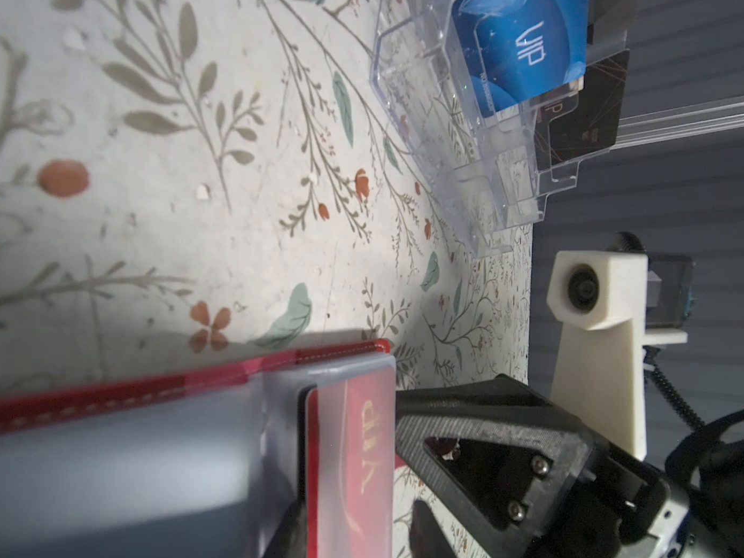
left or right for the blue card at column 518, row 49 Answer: right
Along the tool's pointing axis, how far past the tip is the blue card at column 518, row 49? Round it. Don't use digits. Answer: six inches
